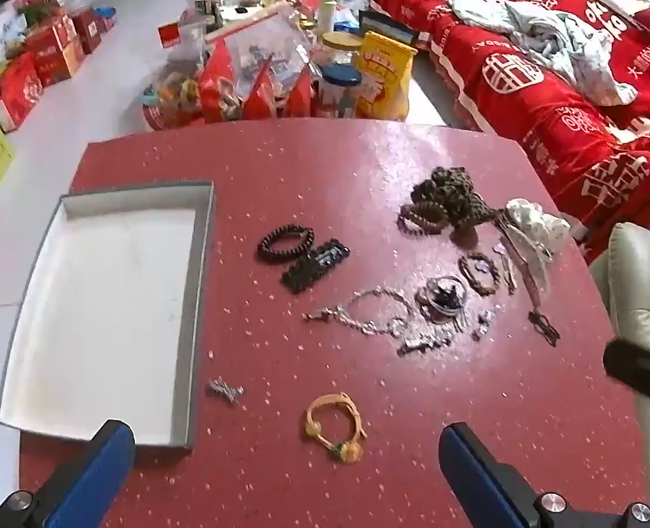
In this image, the depth of pixel x=22, y=275 is roughly 36.3 inches.
The z-distance from the camera to pixel x=30, y=188 is 45.4 inches.
Pixel x=30, y=188 lies at a distance from pixel x=22, y=275 of about 19.2 inches.
Between pixel x=395, y=52 and pixel x=108, y=260, the one that lies farther from the camera is pixel x=395, y=52.
The distance between the lens and pixel x=137, y=340 is 12.4 inches.
Between pixel x=108, y=260 and pixel x=557, y=247, the distance is 22.7 inches.
Pixel x=508, y=385 appears at a camera distance of 13.4 inches.
In camera coordinates, pixel x=557, y=247 has a depth of 17.2 inches.
